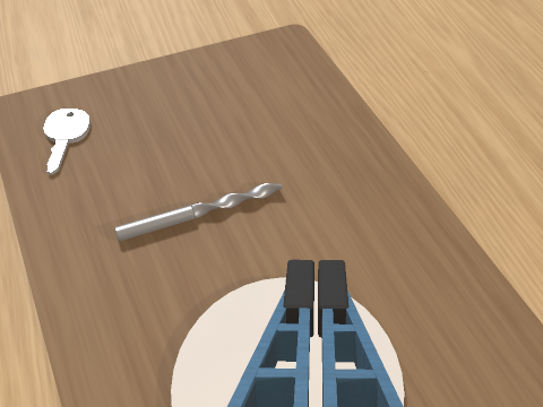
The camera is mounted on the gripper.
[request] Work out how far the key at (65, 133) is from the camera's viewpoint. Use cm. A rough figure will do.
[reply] 30 centimeters
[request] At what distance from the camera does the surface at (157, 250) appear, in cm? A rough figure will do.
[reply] 26 centimeters
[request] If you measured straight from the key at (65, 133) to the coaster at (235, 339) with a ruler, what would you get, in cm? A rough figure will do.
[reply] 15 centimeters
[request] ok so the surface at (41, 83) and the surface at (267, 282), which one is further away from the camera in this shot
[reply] the surface at (41, 83)
